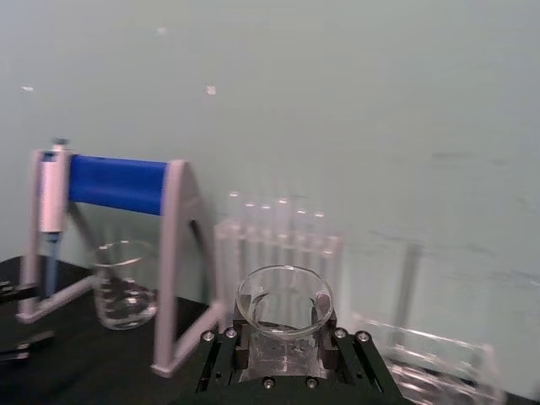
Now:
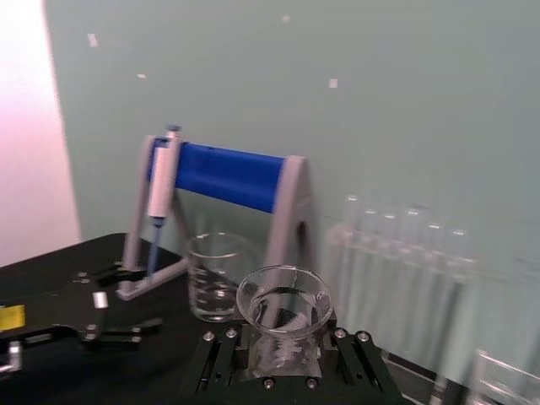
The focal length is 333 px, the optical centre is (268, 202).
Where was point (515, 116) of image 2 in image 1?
[353, 114]
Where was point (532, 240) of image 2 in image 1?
[380, 215]
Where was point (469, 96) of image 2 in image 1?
[319, 98]
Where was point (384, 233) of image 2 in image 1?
[264, 222]
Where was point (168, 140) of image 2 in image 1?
[55, 154]
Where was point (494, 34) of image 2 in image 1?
[329, 46]
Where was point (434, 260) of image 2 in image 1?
[305, 241]
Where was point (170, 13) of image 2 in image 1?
[48, 24]
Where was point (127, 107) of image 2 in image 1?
[16, 122]
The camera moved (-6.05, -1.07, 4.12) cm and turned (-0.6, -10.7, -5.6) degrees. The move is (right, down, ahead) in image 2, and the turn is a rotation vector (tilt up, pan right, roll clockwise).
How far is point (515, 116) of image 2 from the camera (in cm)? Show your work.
Same point in image 1: (353, 114)
Lens distortion: small
With the camera's turn undone = (353, 114) rotated by (0.6, 10.7, 5.6) degrees = (433, 116)
Parallax in x = 433 − 515 = -82 px
Pixels from centre = 433 − 268 = 165 px
Depth = (focal length × move right − pixels from centre × move ahead) / parallax = (333 × (-6.05) − 165 × 4.12) / (-82) = (-2014.65 − 679.8) / (-82) = -2694.45 / (-82) = 32.9 cm
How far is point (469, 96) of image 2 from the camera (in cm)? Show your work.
Same point in image 1: (319, 98)
Lens distortion: small
With the camera's turn undone = (319, 98) rotated by (0.6, 10.7, 5.6) degrees = (396, 98)
Parallax in x = 396 − 469 = -73 px
Pixels from centre = 396 − 268 = 128 px
Depth = (focal length × move right − pixels from centre × move ahead) / parallax = (333 × (-6.05) − 128 × 4.12) / (-73) = (-2014.65 − 527.36) / (-73) = -2542.01 / (-73) = 34.8 cm
